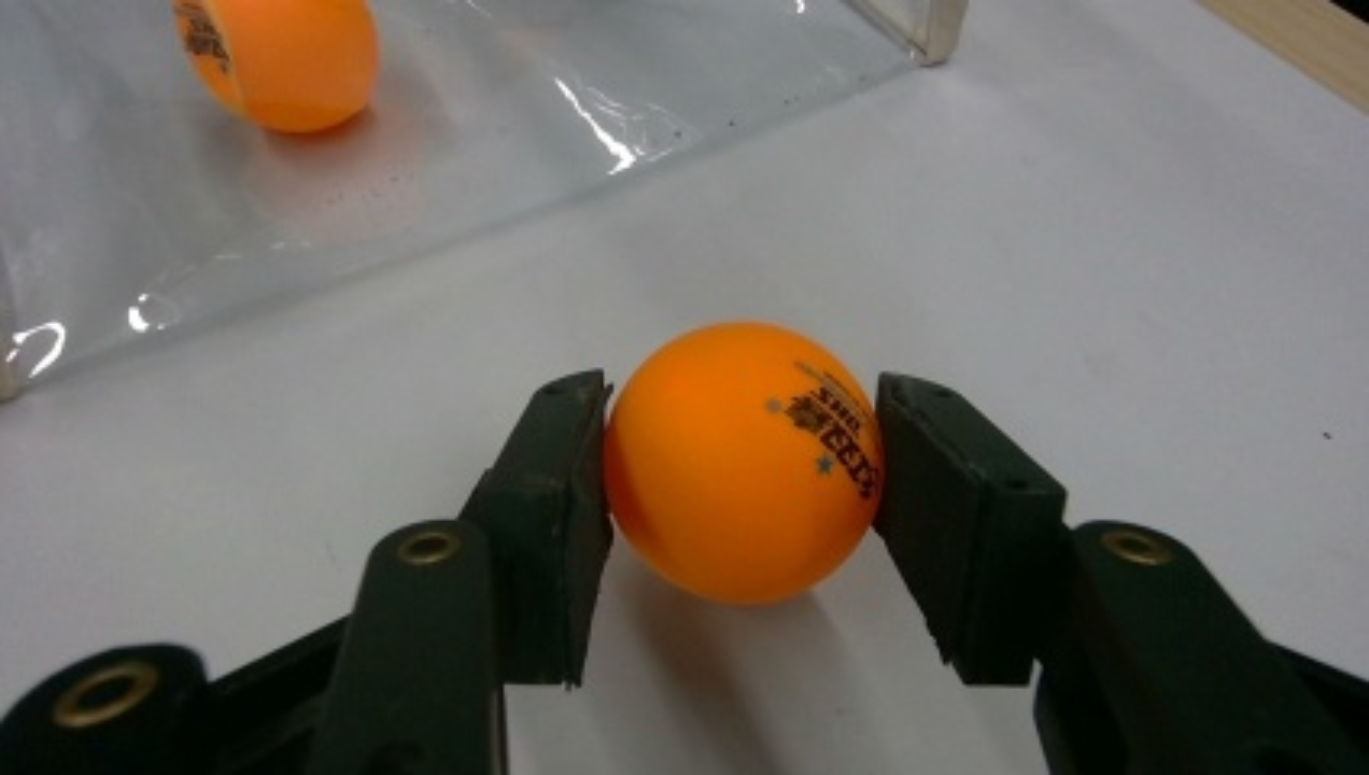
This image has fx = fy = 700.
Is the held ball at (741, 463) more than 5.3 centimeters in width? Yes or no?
No
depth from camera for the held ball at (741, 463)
Estimated at 0.076 meters.
